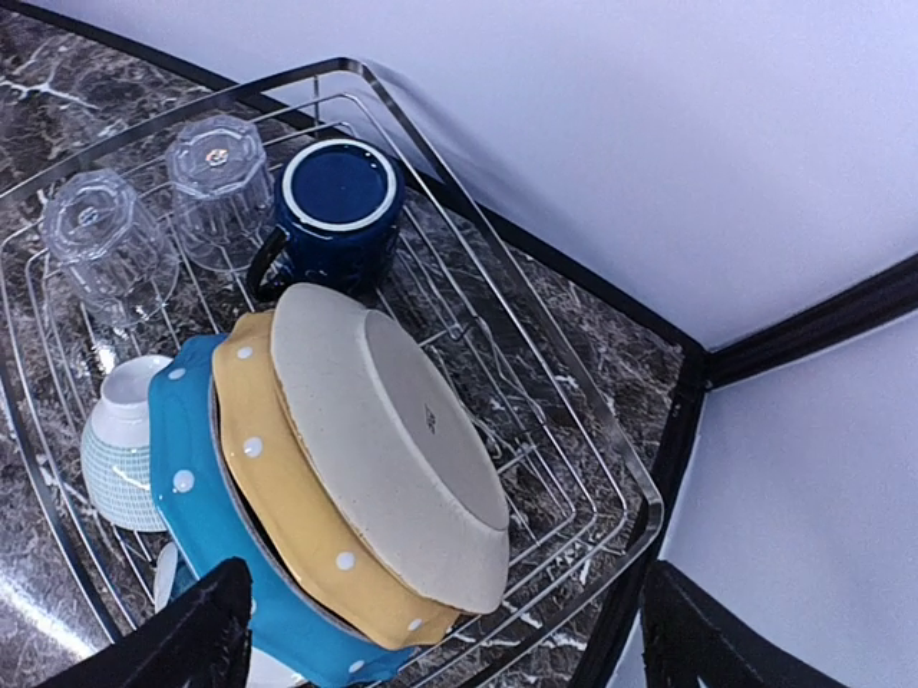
Input: Before approaching the navy mug located at [337, 201], how far must I move horizontally and vertically to be lined up? Give it in metres.
Output: Translate 0.066 metres left and 0.043 metres up.
Input: The gripper must shift which way to line up with the matte cream plate located at [409, 446], left or right?
Output: Should be left.
Input: Hey, is the dotted mustard plate located at [289, 495] within 0.1 metres of your fingertips right now? (Y/N)
Output: Y
Input: How far forward is the glossy blue plate located at [184, 495], measured from the fingertips along where the gripper points? Give it in metres.
Output: About 0.049 metres, forward only.
Input: Is the glossy blue plate located at [184, 495] to the gripper's left or to its right?
Output: I'd say left.
